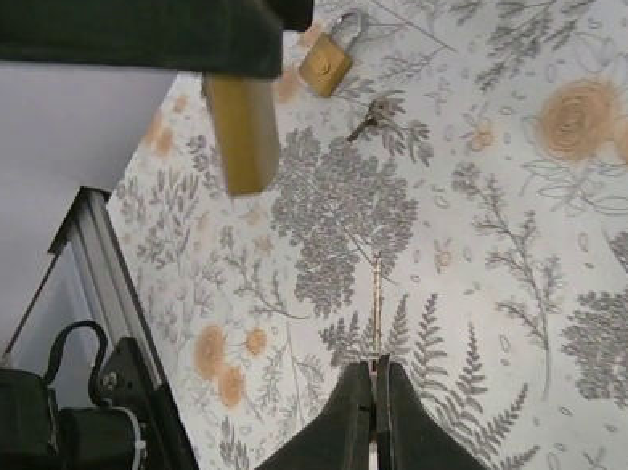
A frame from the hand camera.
| distance camera to the surface at (376,339) | 339 millimeters |
| depth order the surface at (50,53) vs the surface at (346,239) - farther | The surface at (346,239) |
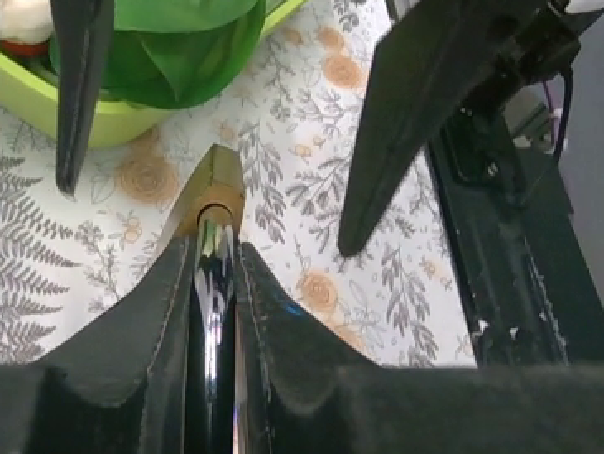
| distance camera to the surface at (470,274) | 520 millimeters |
| depth order the surface at (247,68) vs the surface at (556,159) - farther | The surface at (556,159) |
